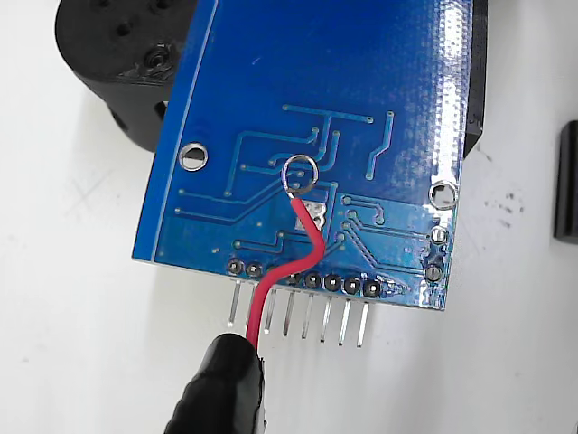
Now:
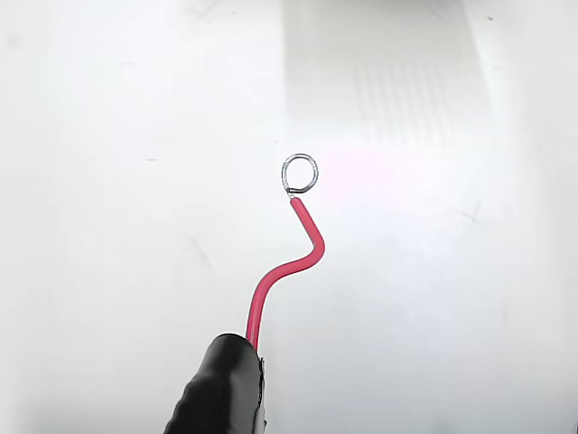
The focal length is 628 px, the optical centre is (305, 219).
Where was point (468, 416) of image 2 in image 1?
out of view
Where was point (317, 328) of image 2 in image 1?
out of view
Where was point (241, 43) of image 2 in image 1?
[118, 251]
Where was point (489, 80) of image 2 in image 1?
[371, 357]
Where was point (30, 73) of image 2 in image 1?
out of view
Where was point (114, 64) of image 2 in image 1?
[3, 237]
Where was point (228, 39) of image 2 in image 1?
[107, 241]
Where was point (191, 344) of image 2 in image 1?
out of view
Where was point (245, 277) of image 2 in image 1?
out of view
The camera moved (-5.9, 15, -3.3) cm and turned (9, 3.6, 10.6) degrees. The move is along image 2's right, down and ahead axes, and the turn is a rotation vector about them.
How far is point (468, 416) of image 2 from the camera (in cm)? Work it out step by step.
Match in image 1: out of view, so can't triangulate
Depth by eye ≈ 21.3 cm
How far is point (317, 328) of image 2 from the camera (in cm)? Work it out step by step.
Match in image 1: out of view, so can't triangulate
Depth by eye ≈ 22.8 cm
